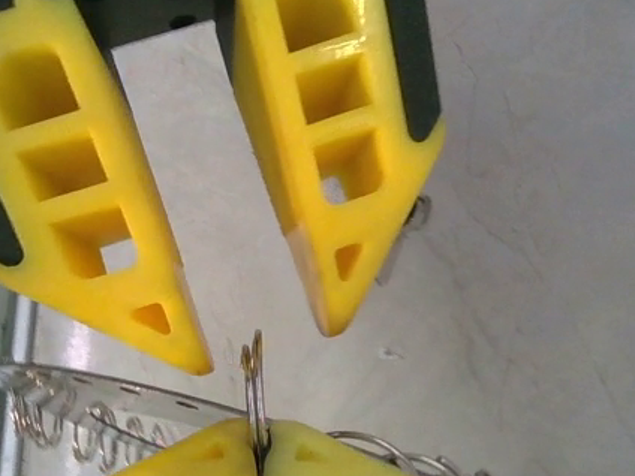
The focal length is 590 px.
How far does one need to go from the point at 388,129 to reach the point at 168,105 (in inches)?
10.00

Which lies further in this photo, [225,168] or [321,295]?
[225,168]

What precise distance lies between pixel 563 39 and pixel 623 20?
0.125ft

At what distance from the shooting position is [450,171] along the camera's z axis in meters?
0.310

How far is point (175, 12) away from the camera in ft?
0.417

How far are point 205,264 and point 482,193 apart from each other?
0.143 meters

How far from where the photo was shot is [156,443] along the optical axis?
9.36 inches

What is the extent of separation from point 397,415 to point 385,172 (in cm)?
18.9

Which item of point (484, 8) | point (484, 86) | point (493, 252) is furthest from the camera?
point (484, 8)

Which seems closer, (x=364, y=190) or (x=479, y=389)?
(x=364, y=190)

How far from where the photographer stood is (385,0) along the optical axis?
8.7 centimetres

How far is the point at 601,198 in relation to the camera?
0.307 meters

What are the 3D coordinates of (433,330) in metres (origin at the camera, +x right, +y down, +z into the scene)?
(0.052, 0.042, 0.276)

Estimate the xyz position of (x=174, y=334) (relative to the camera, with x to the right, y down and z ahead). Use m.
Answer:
(-0.023, 0.015, 0.091)

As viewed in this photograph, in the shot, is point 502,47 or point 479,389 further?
point 502,47

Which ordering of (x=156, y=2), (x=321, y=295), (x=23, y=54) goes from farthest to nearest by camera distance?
(x=156, y=2) → (x=321, y=295) → (x=23, y=54)

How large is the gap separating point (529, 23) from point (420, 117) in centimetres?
29.9

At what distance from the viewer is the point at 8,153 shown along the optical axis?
0.258ft

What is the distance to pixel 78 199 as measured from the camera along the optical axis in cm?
8.3

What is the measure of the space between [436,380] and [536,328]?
2.08 inches

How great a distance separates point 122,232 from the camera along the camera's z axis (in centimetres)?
9.5

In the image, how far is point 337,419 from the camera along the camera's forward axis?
0.257 meters

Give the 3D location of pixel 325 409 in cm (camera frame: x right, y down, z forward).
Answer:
(0.3, 7.5, 25.9)
